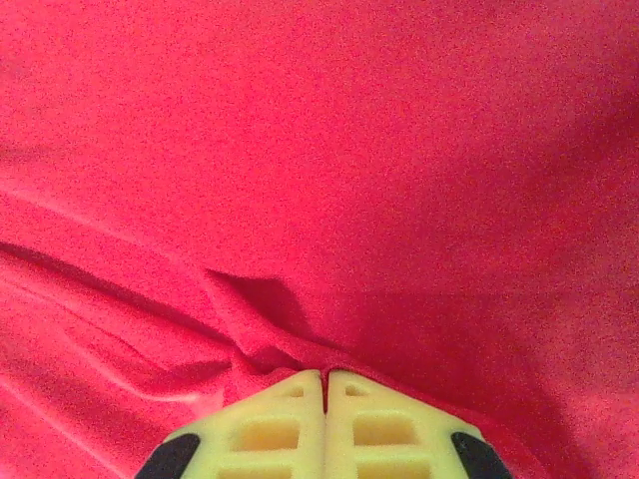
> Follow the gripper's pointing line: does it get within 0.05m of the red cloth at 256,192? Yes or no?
Yes.
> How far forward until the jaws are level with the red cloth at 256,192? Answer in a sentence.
The remaining forward travel before the fingers are even with the red cloth at 256,192 is 4.8cm.
